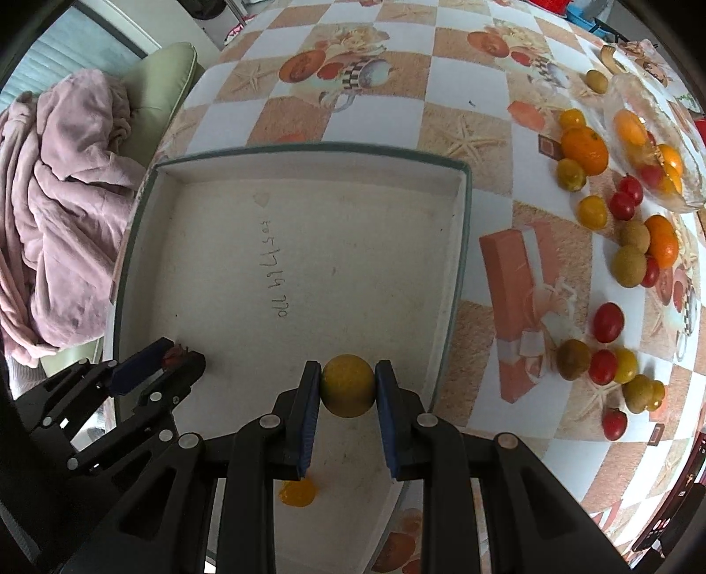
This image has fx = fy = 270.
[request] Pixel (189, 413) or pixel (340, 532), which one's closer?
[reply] Should be pixel (340, 532).
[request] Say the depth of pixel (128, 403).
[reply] It's about 156 mm away.
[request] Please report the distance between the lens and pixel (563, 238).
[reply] It's 121 mm away.
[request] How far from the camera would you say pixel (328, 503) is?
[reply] It's about 137 mm away.
